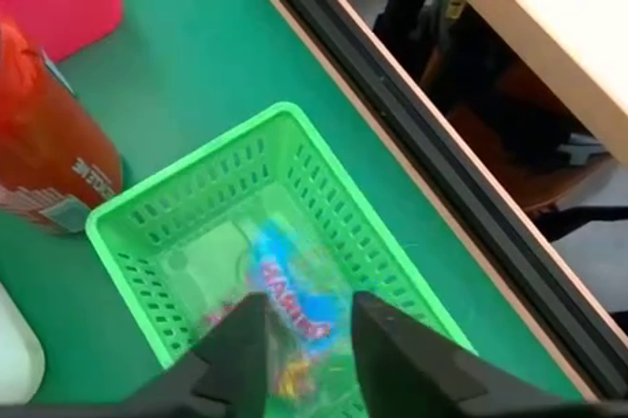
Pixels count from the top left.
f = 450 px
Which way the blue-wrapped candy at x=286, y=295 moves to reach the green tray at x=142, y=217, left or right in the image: left.
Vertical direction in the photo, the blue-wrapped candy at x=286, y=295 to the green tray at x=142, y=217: up.
